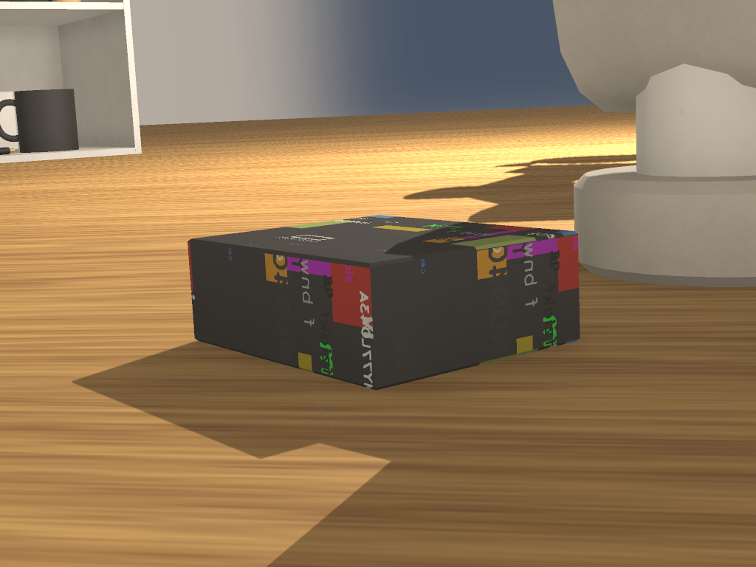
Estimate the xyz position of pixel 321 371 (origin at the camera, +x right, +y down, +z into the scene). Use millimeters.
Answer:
(-14, 22, 278)

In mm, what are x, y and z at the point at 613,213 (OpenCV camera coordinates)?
(81, -24, 391)

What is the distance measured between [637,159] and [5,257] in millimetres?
304

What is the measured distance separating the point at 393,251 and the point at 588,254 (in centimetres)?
15.1

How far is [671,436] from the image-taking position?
0.713 feet

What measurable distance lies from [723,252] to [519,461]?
0.616 ft

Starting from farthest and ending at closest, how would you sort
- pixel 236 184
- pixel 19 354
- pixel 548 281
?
pixel 236 184, pixel 19 354, pixel 548 281

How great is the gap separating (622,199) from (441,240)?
4.59 inches

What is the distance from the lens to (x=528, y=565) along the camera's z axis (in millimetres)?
161

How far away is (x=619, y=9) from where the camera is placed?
391 mm

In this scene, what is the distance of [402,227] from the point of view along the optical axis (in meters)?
0.327

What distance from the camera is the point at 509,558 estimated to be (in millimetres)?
164

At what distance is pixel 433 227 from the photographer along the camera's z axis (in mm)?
321

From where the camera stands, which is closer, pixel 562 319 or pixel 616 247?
pixel 562 319

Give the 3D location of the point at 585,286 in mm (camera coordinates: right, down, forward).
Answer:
(71, 1, 389)

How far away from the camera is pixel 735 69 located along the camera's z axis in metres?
0.377

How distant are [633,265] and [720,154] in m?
0.048

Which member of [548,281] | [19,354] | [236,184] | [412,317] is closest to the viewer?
[412,317]

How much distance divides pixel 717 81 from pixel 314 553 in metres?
0.269

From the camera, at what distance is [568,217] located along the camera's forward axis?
601 millimetres

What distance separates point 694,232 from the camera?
37.1 centimetres

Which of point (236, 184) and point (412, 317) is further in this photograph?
point (236, 184)
